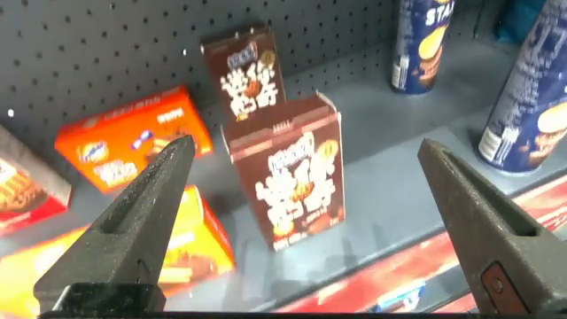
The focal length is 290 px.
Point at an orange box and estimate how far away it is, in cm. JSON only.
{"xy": [112, 142], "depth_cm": 38.2}
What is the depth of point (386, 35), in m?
0.48
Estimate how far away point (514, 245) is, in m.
0.07
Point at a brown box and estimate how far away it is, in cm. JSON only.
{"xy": [284, 145], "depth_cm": 21.5}
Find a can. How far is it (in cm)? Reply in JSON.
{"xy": [426, 14], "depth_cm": 36.4}
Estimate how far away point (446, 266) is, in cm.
31.4
